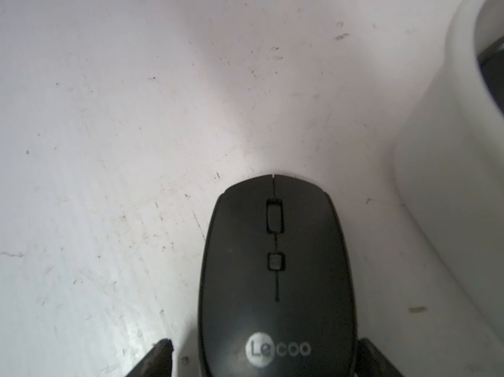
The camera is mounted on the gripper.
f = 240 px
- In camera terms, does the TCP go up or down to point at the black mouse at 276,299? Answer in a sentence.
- To face the black mouse at 276,299 head-on, the arm should shift in its camera frame up.
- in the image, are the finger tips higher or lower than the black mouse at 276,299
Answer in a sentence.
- The finger tips are lower in the image.
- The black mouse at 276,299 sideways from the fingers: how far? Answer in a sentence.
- The off-center distance of the black mouse at 276,299 from the gripper centerline is 0.4 cm to the right.
